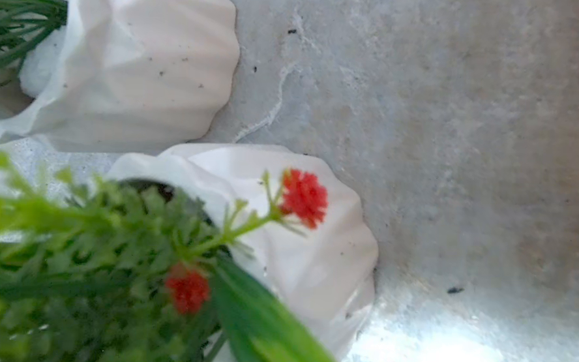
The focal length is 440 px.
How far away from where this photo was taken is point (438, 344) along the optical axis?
0.16m

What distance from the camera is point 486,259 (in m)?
0.15

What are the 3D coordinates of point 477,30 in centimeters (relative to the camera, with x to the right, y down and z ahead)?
(6.6, -4.9, 14.9)

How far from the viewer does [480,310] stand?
153 millimetres

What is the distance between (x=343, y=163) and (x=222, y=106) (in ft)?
0.20

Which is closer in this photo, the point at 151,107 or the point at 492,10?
the point at 492,10

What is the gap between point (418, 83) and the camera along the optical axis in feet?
0.52

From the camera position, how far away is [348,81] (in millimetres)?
172

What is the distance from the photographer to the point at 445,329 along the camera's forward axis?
15.8 cm

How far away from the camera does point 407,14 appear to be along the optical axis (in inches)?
6.29

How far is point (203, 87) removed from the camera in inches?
7.20

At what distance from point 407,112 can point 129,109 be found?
103mm

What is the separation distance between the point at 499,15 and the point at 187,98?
4.75 inches

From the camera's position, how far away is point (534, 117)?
0.466ft

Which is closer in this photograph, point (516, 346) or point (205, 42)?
point (516, 346)

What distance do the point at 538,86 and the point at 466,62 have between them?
0.081 feet

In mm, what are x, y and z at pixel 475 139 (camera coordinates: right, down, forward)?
(65, -14, 151)

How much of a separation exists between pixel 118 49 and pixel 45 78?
1.23 inches

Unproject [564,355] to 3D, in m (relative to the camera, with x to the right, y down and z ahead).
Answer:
(0.090, 0.052, 0.142)
